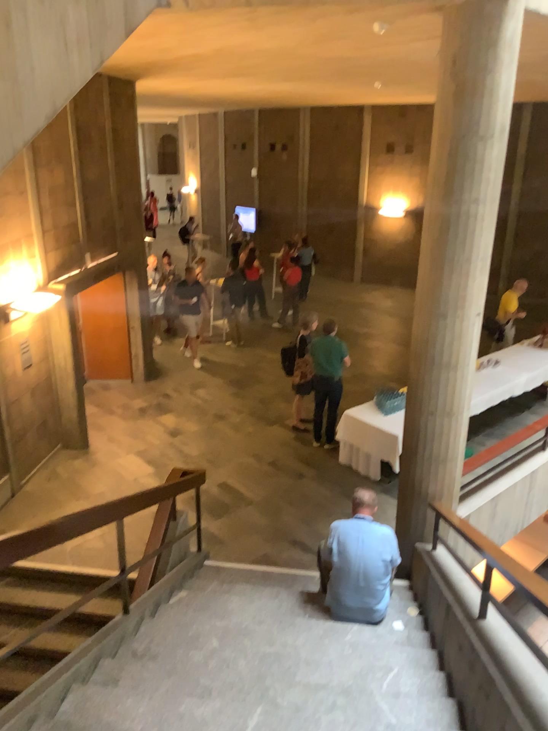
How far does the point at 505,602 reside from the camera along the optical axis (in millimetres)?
2566

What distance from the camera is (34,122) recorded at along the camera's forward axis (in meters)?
2.92

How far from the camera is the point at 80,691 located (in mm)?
3088

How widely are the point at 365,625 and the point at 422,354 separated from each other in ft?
6.91

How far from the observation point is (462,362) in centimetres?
481

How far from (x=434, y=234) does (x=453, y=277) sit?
36cm

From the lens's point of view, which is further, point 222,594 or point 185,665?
point 222,594

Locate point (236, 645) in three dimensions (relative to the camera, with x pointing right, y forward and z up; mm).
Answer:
(-230, 3881, -1843)

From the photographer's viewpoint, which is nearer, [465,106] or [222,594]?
[465,106]

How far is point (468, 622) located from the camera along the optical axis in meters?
3.06

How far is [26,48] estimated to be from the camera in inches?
110

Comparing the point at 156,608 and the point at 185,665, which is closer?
the point at 185,665

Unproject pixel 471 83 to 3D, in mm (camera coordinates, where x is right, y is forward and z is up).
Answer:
(1379, 4219, 1911)

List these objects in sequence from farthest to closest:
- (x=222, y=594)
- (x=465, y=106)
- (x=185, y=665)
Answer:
(x=222, y=594), (x=465, y=106), (x=185, y=665)

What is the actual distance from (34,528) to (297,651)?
75.9 inches

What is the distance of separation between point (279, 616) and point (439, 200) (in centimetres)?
330

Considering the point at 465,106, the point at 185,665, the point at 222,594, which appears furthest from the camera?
the point at 222,594

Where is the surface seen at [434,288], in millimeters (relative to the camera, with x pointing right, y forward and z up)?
(1245, 4688, 534)

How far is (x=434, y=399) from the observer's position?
496 cm

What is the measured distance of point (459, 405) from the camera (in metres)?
4.89

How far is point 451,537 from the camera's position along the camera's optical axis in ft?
12.9

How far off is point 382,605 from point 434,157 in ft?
10.8

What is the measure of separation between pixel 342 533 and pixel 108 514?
1831mm
